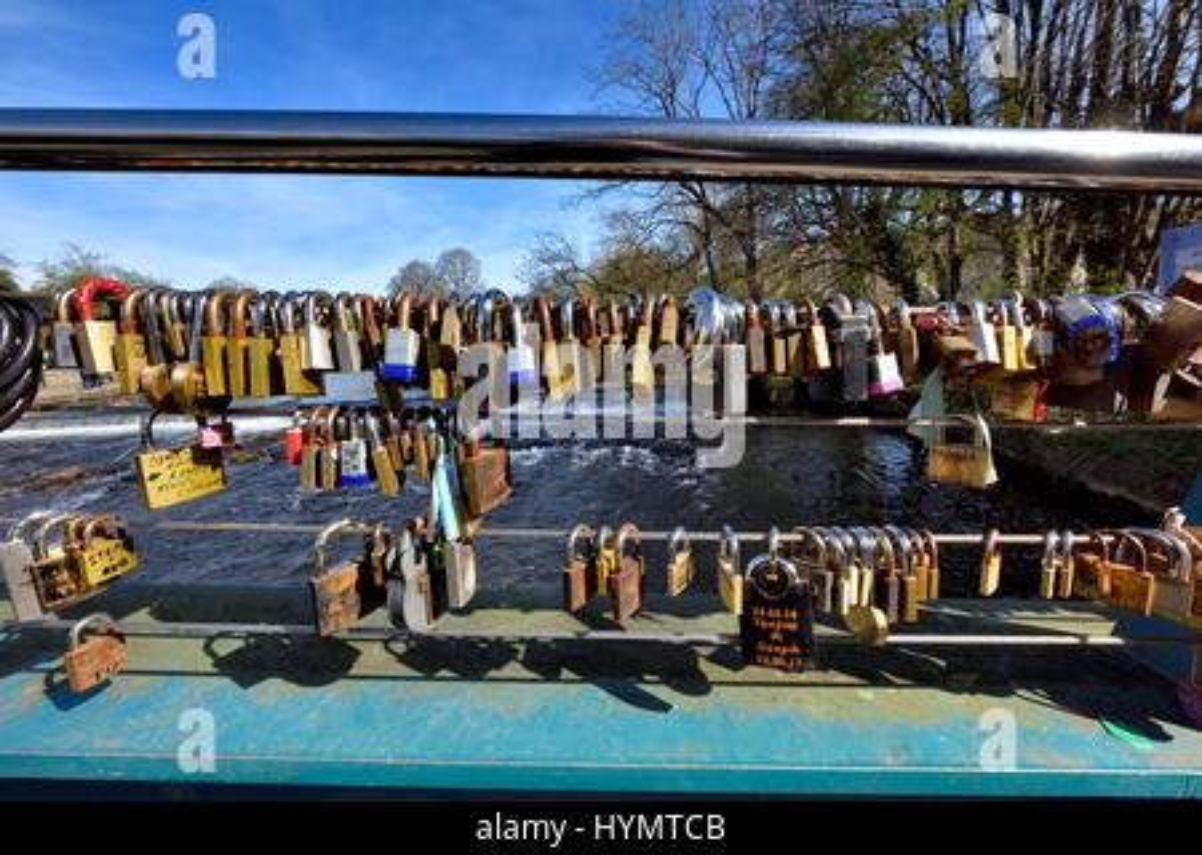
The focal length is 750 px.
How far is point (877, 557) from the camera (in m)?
0.56
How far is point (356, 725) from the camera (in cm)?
52.9
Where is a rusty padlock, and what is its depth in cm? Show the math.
Position in the image: (94, 653)
Opposite edges: (78, 690), (110, 618)
Span in pixels = √((110 - 78)² + (690 - 618)²) = 79 px
Real span ≈ 5.7 cm
Distance = focal length · real span / span in pixels = 750 · 5.7 / 79 = 54.1 cm
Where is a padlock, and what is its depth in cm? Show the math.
Position in the image: (775, 613)
Opposite edges: (773, 530), (781, 669)
Span in pixels = √((781 - 773)² + (669 - 530)²) = 139 px
Real span ≈ 9.5 cm
Distance = focal length · real span / span in pixels = 750 · 9.5 / 139 = 51.3 cm
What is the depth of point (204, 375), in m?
0.51
